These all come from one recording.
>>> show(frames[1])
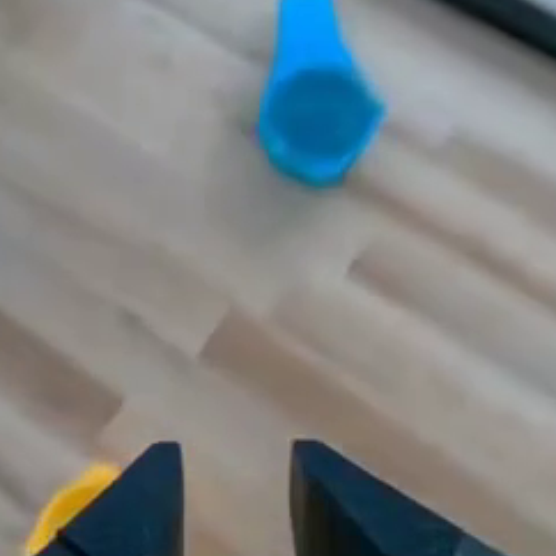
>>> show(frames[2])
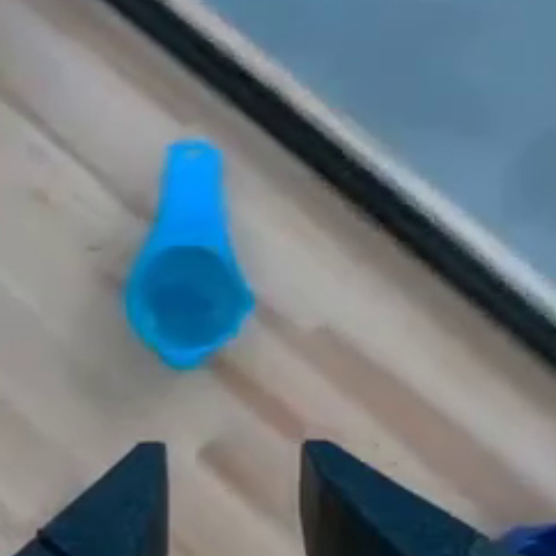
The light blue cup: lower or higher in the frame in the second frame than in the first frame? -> lower
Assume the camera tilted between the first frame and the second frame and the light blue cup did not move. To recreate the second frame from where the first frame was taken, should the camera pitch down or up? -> up
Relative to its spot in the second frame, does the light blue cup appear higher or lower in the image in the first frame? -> higher
